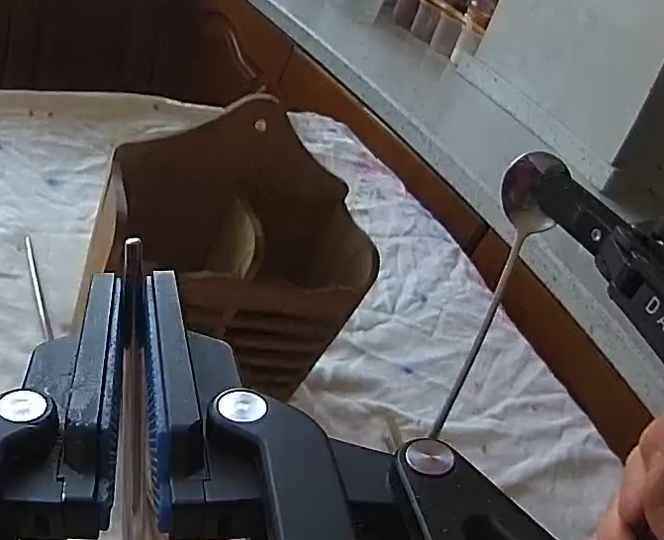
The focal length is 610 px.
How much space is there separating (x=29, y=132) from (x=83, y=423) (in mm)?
493

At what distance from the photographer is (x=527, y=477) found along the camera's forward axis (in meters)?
0.464

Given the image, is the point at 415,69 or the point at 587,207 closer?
the point at 587,207

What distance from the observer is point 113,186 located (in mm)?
288

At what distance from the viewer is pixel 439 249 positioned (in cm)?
65.9

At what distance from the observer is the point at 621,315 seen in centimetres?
61.6

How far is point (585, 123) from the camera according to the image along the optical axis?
36.47 inches

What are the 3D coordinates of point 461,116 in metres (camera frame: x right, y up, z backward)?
(0.202, 0.216, -0.887)

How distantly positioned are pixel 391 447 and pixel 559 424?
0.193 metres

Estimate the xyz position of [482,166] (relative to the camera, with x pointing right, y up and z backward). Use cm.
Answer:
(19.6, 12.0, -76.1)

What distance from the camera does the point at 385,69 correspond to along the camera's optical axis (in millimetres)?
910

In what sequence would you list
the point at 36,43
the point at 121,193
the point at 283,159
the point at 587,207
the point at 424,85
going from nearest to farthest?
1. the point at 587,207
2. the point at 121,193
3. the point at 283,159
4. the point at 424,85
5. the point at 36,43

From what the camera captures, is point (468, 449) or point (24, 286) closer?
point (24, 286)

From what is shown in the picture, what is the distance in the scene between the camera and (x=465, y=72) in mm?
1089

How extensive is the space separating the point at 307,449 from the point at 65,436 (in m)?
0.032

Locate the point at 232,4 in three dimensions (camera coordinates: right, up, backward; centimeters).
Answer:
(-17.5, 50.2, -107.4)

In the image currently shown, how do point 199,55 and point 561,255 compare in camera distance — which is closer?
point 561,255

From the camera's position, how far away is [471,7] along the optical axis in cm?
119.6

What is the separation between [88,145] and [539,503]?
0.503 m

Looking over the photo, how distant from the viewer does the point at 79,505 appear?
0.067 meters

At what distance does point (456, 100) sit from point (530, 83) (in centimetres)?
16.5

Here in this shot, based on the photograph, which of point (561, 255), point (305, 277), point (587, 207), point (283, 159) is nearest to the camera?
point (587, 207)

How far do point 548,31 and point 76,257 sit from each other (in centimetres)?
86.3
